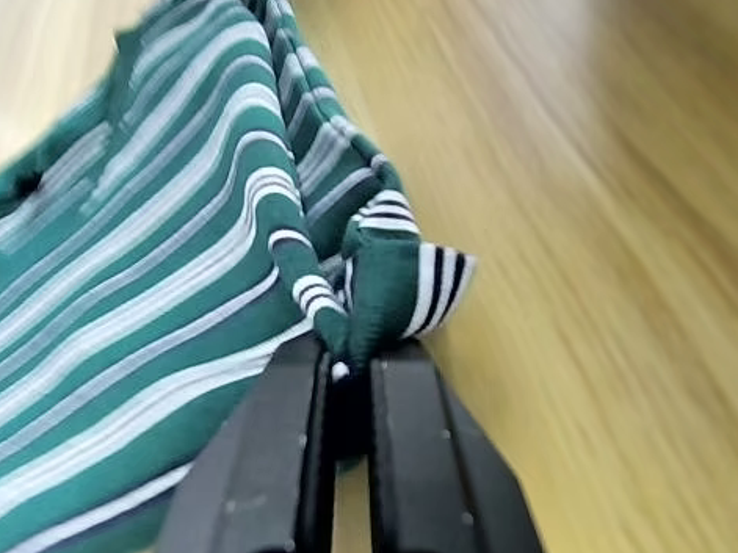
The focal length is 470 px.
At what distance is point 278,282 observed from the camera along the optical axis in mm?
112

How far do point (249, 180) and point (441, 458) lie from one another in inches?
3.60

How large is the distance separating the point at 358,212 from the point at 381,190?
0.010 m

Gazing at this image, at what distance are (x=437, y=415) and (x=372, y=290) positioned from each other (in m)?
0.025

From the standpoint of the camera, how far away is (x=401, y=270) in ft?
0.274

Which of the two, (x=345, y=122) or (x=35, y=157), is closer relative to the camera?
(x=345, y=122)

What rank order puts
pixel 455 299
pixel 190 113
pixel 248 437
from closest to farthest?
pixel 248 437, pixel 455 299, pixel 190 113

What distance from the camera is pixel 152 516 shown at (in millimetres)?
105

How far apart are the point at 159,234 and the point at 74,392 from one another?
0.056 m

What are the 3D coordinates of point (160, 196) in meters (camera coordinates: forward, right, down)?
(0.164, -0.074, -0.028)

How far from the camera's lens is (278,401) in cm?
6.8

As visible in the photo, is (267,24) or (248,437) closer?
(248,437)

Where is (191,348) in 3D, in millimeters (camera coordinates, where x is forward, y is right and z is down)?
(120, -46, 19)

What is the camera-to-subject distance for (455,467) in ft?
0.201

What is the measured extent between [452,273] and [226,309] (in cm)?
6.1

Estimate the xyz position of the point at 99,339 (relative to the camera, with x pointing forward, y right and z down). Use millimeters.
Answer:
(148, -87, 20)

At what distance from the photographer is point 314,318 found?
0.296ft

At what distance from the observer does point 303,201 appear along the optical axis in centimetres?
11.8

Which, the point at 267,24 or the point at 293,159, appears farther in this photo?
the point at 267,24

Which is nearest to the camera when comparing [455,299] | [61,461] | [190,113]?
[455,299]

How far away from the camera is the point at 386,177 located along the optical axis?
11.7 cm

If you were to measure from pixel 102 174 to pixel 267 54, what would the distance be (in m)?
0.090

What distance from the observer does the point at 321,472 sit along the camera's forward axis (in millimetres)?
62
